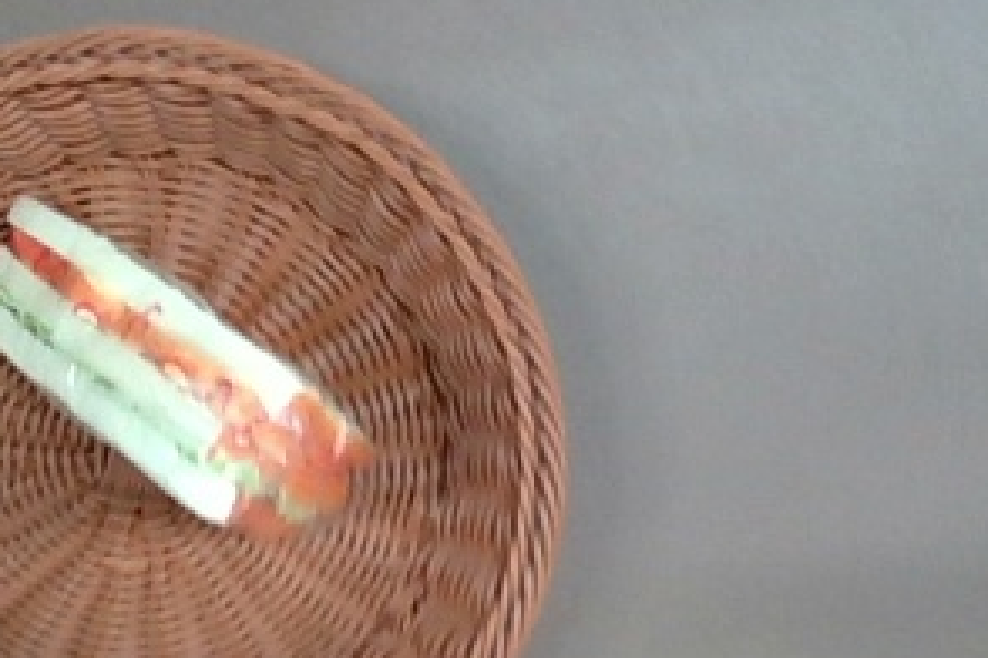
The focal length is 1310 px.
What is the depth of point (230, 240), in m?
0.468
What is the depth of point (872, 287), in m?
0.498
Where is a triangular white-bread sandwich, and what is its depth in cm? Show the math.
Location: (240, 441)
Edges: (113, 444), (210, 312)
Size in pixels = √((210 − 113)² + (444 − 312)²) = 164 px
Real size ≈ 4.9 cm
Depth = focal length × real size ÷ size in pixels = 1310 × 4.9 ÷ 164 = 39.1 cm
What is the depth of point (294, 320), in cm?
47.2
